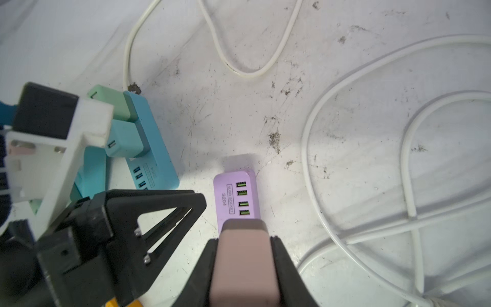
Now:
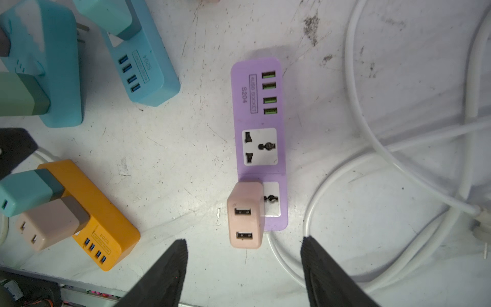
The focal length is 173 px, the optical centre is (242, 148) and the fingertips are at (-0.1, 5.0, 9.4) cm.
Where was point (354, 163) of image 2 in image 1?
[323, 251]
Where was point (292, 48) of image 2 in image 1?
[261, 155]
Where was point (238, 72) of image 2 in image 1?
[218, 182]
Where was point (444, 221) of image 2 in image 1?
out of view
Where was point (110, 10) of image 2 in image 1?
[128, 150]
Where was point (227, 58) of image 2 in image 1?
[214, 162]
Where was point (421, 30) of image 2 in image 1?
[358, 143]
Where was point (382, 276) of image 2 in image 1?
out of view
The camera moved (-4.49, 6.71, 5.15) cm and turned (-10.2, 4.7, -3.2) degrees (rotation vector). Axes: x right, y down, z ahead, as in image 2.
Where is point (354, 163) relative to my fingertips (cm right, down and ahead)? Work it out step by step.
Same point in image 1: (323, 251)
Lens distortion: small
With the camera's turn undone = (323, 251) rotated by (10.2, -4.7, 3.2) degrees = (296, 214)
Disparity in x = 296 - 354 = -58 px
Pixels from centre = 296 - 242 = 54 px
Depth = (focal length * move right - pixels from centre * move ahead) / disparity = (173 * (-4.49) - 54 * 5.15) / (-58) = (-776.77 - 278.1) / (-58) = -1054.87 / (-58) = 18.2 cm
Right of the camera = (x - centre x) * depth / focal length = (354 - 242) * 18.2 / 173 = 11.8 cm
Down from the camera = (y - centre y) * depth / focal length = (163 - 148) * 18.2 / 173 = 1.6 cm
From the fingertips = (right, down, depth) - fingertips = (11.8, 1.6, 18.2) - (-0.1, 5.0, 9.4) = (11.9, -3.4, 8.8) cm
Is that point where the fingertips would close? no
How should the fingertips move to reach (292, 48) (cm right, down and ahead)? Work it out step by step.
Same point in image 1: (261, 155)
Lens distortion: small, but non-square pixels can throw off triangulation
Depth by eye ≈ 18.3 cm
Right of the camera ≈ 5.3 cm
Down from the camera ≈ -9.9 cm
From the fingertips = (right, down, depth) - fingertips = (5.3, -9.9, 18.3) - (-0.1, 5.0, 9.4) = (5.4, -14.9, 8.9) cm
Is that point where the fingertips would close? no
